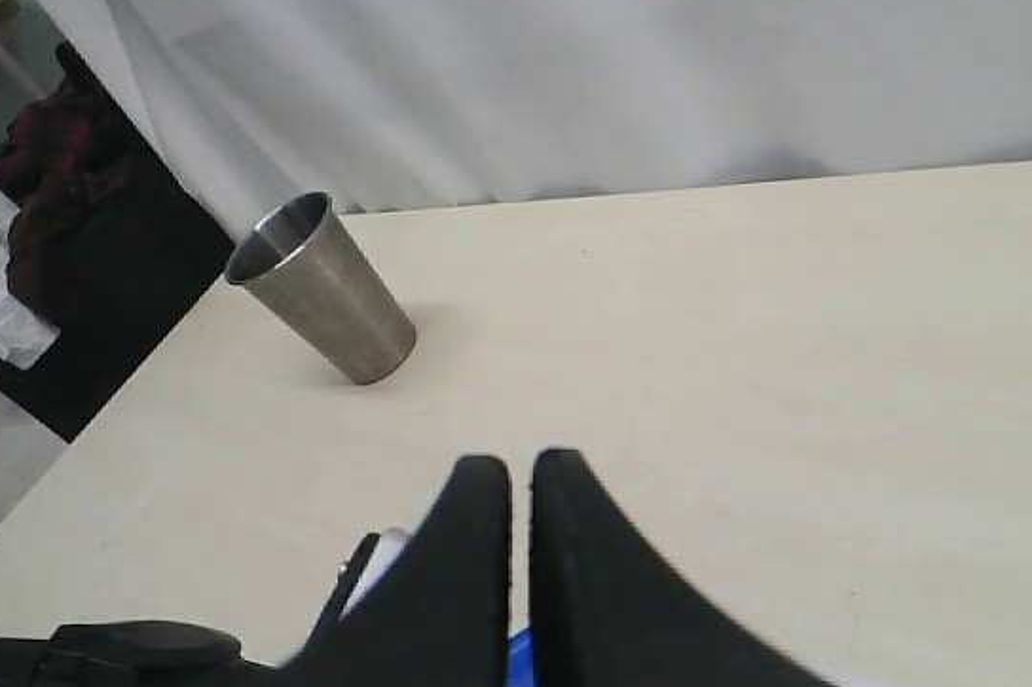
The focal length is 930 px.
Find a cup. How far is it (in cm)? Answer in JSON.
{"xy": [300, 262], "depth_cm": 61.2}
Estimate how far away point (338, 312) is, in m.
0.639
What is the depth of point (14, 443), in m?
2.684
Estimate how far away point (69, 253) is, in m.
0.910
